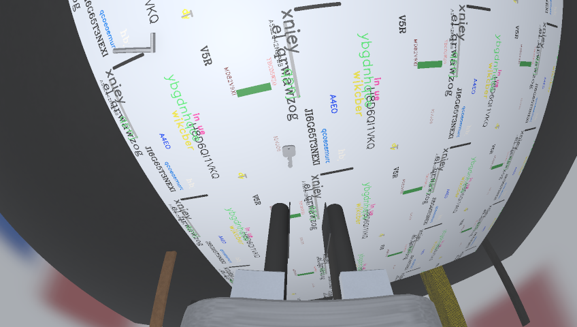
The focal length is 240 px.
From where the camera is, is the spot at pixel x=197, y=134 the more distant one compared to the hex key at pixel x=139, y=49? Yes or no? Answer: yes
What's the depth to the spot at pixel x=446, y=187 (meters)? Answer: 0.545 m
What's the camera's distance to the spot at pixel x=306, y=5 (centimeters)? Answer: 29.1 cm
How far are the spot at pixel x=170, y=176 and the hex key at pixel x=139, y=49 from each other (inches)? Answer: 10.2 in
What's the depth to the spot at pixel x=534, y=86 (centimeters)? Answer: 36.7 cm
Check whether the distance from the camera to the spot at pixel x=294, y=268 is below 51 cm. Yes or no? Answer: no
